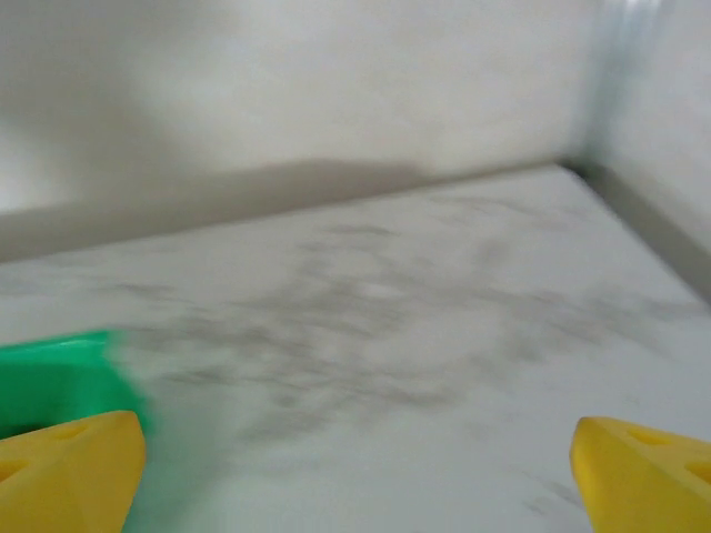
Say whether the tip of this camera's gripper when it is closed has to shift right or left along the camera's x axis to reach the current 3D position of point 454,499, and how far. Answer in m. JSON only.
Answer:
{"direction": "right", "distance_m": 0.060}

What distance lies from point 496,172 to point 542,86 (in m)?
0.109

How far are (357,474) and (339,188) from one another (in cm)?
33.1

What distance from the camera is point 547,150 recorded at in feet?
1.738

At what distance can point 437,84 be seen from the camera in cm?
45.1

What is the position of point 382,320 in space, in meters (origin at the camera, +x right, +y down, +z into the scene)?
(0.023, 0.043, 0.372)

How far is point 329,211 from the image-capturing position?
494mm

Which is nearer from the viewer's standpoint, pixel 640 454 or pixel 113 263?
pixel 640 454

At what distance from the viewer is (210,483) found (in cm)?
28.5

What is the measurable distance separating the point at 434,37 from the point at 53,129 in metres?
0.377

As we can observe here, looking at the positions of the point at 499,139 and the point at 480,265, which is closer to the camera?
the point at 480,265

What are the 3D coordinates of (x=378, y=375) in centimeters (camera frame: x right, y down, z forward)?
(1.8, 8.0, 33.3)

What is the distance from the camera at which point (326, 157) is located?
0.487 metres

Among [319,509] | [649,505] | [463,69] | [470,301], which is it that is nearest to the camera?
[649,505]

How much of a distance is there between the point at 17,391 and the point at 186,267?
183 millimetres

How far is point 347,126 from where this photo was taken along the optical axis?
46.7 centimetres

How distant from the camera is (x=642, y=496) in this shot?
72mm

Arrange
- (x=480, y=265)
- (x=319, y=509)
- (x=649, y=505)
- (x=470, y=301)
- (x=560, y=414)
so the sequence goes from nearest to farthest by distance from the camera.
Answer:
(x=649, y=505)
(x=319, y=509)
(x=560, y=414)
(x=470, y=301)
(x=480, y=265)

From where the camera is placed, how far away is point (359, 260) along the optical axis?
430 mm

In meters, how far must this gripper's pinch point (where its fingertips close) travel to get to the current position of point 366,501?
0.205

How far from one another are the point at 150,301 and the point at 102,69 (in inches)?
8.44

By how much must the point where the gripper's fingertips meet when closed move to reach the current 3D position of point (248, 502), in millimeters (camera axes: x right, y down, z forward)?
(-68, 111, 181)

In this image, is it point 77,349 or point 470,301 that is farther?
point 470,301

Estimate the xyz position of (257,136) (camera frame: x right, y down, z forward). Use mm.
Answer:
(-103, -141, 457)

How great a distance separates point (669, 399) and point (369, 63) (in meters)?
0.376

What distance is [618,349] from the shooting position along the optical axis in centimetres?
33.0

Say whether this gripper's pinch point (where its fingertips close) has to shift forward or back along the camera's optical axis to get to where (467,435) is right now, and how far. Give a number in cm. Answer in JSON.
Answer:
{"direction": "forward", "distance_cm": 20.0}
